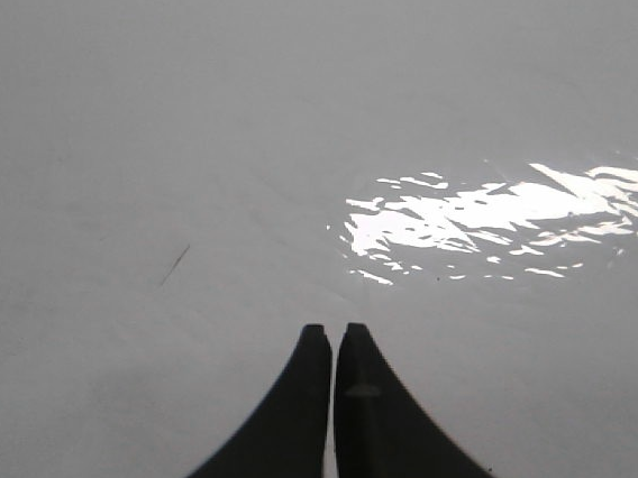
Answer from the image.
Could you tell me how far apart point (253, 19) and point (392, 248) really are in inches?
Answer:
4.9 inches
What distance separates point (392, 248) from the camera in inches?
Answer:
7.8 inches
Answer this for the image: point (410, 375) closer to the camera than point (377, 53)?
Answer:
Yes
Which one's nearer, point (467, 424) or point (253, 19)?
Answer:
Point (467, 424)
